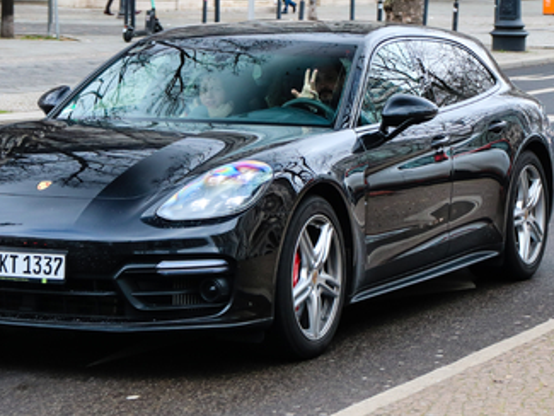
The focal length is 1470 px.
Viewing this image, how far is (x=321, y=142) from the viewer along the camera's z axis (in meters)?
6.30

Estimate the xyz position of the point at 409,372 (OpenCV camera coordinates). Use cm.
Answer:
(53, 66, 598)

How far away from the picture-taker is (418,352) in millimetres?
6344

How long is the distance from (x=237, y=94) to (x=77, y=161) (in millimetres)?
1033

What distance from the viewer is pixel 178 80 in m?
6.90

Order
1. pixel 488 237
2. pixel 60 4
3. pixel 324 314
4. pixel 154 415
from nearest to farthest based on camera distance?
pixel 154 415 < pixel 324 314 < pixel 488 237 < pixel 60 4

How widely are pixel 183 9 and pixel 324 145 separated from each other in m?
37.8

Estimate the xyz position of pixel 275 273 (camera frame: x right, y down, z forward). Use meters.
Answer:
(-0.01, 0.26, 5.76)

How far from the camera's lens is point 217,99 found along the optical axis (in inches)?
265

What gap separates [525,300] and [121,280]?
2.74 meters

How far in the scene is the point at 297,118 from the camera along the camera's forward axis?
660 cm

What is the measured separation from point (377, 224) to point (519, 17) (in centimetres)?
2344

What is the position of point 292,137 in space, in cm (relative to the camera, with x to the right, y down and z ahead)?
(7, -30, 630)

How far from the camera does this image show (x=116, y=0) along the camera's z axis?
44504mm

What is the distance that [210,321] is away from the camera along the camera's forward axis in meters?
5.64

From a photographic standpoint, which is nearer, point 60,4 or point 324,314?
point 324,314

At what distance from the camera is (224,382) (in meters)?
5.73

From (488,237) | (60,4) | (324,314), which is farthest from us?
(60,4)

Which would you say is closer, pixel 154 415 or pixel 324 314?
pixel 154 415

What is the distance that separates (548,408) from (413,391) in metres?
0.46

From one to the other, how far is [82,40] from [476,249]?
22602 mm

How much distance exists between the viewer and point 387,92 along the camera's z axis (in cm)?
701
